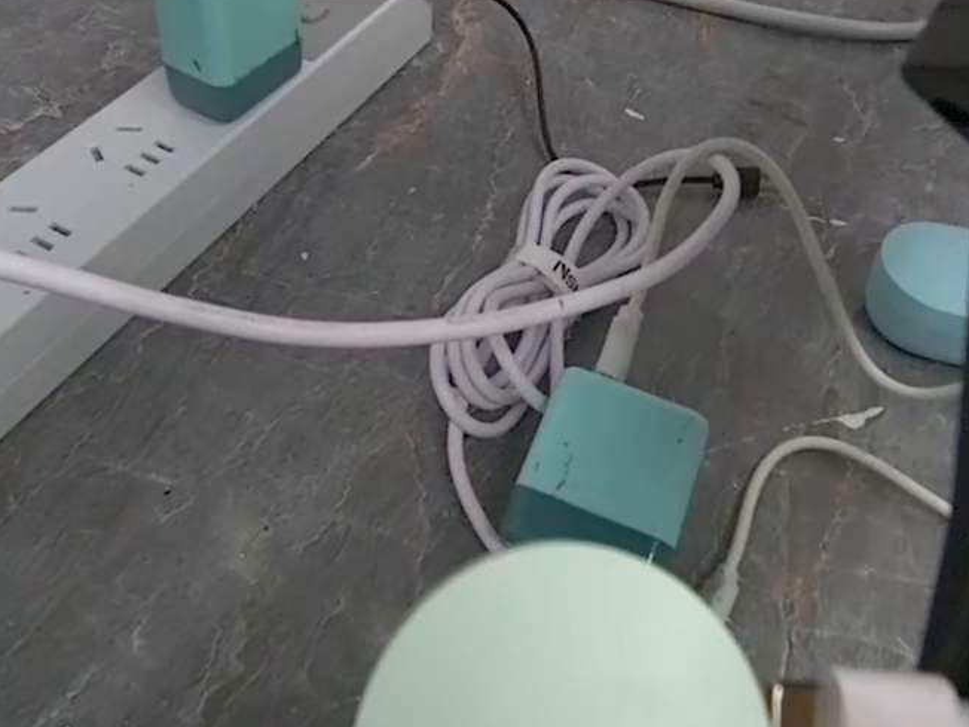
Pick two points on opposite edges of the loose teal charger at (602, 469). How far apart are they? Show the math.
Actual size ~ 4.1 cm
Edge pixels: (529, 451), (692, 491)
Size in the image = sqrt((692 - 529)**2 + (491 - 451)**2) = 168 px
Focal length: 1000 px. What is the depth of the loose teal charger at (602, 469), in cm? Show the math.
Depth = focal length * actual size / size in the image = 1000 * 4.1 / 168 = 24.4 cm
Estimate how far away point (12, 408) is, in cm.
27.0
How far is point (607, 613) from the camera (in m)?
0.090
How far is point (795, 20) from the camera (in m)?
0.446
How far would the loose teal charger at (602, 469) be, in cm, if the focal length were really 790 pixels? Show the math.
Depth = focal length * actual size / size in the image = 790 * 4.1 / 168 = 19.3 cm
